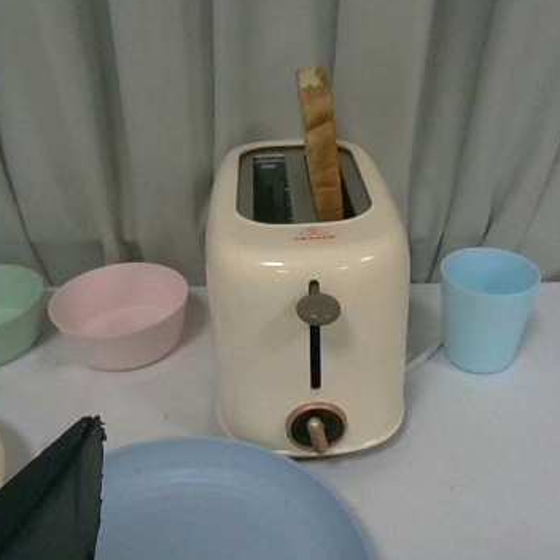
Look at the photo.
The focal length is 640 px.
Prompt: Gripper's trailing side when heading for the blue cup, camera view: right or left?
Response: left

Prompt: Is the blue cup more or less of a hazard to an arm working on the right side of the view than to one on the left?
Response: more

